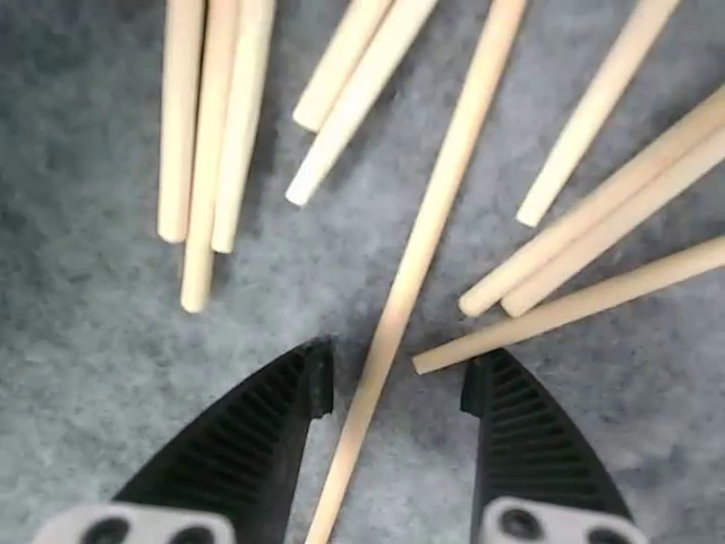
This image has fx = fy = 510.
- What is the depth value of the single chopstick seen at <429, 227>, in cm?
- 10.2 cm.
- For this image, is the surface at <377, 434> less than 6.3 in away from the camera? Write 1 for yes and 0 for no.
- 1
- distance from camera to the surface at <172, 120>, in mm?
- 93 mm.
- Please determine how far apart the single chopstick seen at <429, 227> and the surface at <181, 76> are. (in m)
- 0.053 m.
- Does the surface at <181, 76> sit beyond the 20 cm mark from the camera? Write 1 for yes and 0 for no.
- 0
